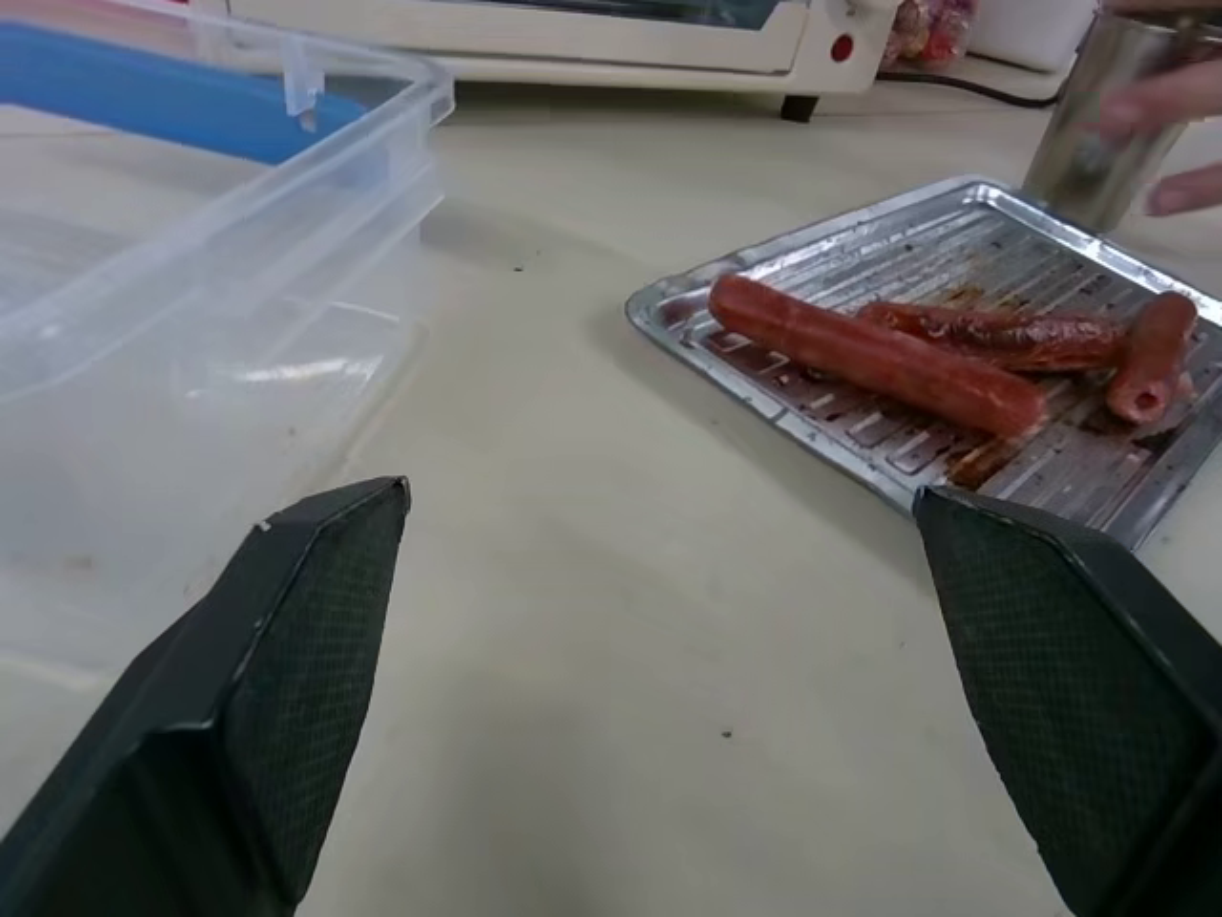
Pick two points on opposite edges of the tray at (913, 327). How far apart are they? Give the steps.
Actual size ≈ 15.4 cm
Endpoints: (756, 245), (1192, 474)
Size in pixels = √((1192 - 756)² + (474 - 245)²) = 492 px
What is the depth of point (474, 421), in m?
0.19
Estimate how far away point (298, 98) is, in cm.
19.0
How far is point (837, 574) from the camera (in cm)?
16.7
